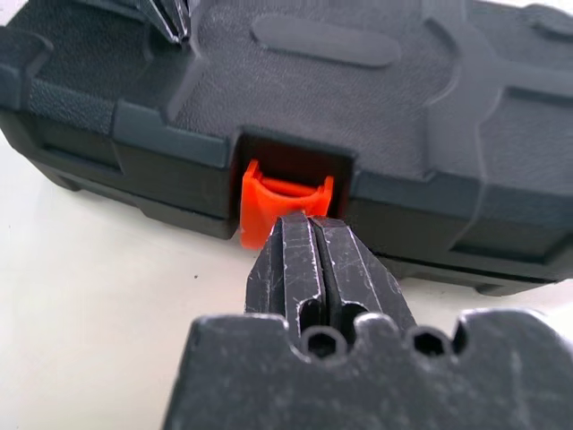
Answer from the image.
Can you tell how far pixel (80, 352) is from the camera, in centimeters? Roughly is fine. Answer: 12 centimeters.
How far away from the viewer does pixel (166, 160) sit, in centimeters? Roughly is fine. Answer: 11 centimeters.
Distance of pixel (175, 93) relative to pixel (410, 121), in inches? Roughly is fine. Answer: 3 inches.
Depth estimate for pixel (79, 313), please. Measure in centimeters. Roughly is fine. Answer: 13 centimeters.
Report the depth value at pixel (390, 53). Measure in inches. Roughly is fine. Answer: 5 inches.
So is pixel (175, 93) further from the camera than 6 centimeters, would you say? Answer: Yes.
